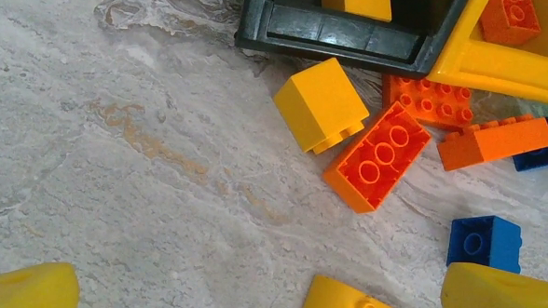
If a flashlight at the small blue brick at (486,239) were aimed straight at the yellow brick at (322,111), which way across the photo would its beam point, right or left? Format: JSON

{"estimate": "left"}

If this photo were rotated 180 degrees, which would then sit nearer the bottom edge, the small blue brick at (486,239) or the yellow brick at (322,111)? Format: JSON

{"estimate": "the yellow brick"}

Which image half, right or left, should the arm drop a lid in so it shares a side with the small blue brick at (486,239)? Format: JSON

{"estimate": "right"}

